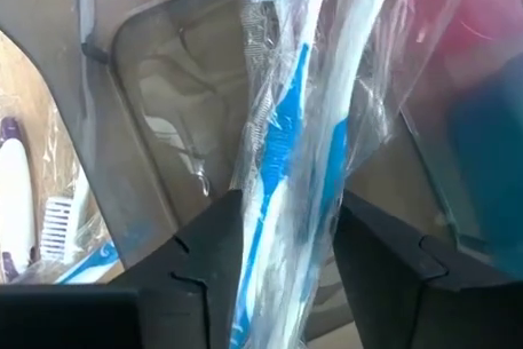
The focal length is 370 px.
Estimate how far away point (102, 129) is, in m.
0.173
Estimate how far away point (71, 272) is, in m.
0.162
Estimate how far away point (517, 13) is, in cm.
10.3
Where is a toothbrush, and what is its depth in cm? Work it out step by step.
Pixel: (15, 212)
Edge pixels: (13, 118), (18, 276)
Size in the image = √((18 − 13)² + (276 − 118)²) = 158 px
Physical size ≈ 7.1 cm
Distance = focal length × physical size ÷ size in the image = 370 × 7.1 ÷ 158 = 16.6 cm
